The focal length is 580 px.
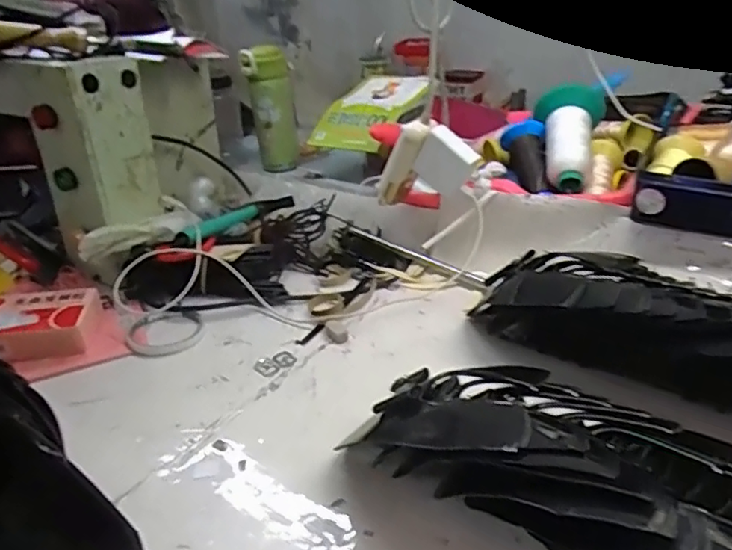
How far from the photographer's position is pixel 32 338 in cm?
63.4

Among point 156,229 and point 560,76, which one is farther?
point 560,76

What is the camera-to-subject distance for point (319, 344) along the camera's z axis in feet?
2.113

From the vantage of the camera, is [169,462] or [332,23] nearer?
[169,462]

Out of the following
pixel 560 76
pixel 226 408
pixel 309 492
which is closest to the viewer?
pixel 309 492

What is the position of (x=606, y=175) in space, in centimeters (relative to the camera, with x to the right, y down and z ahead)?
(30.4, -12.6, 73.8)

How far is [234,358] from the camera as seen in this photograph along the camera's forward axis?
0.628 m

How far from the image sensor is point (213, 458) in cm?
50.8

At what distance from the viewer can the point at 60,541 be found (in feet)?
1.347

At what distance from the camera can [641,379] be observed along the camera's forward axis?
1.848 ft

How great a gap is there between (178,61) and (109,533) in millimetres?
602

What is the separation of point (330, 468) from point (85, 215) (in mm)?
466

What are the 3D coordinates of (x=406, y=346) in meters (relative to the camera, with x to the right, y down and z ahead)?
(0.045, 0.078, 0.643)

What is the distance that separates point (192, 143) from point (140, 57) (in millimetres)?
224

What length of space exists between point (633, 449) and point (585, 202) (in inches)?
13.94

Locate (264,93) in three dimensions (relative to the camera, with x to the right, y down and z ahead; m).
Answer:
(-0.166, -0.298, 0.961)

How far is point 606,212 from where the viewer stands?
677 mm

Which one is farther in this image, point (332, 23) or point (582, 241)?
point (332, 23)

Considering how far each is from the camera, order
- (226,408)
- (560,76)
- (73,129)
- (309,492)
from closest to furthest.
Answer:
1. (309,492)
2. (226,408)
3. (73,129)
4. (560,76)

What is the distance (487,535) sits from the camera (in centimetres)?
42.4

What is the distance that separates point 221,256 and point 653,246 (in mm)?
511

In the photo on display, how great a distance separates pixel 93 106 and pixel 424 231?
0.437 m

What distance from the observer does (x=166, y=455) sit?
0.510 metres
